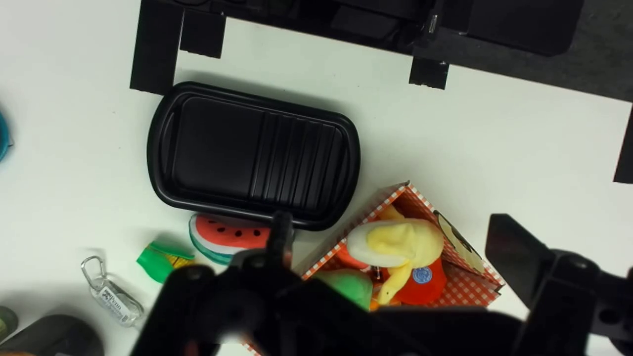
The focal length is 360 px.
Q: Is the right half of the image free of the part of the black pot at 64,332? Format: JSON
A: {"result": "yes"}
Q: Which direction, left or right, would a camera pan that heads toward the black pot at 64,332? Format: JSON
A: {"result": "left"}
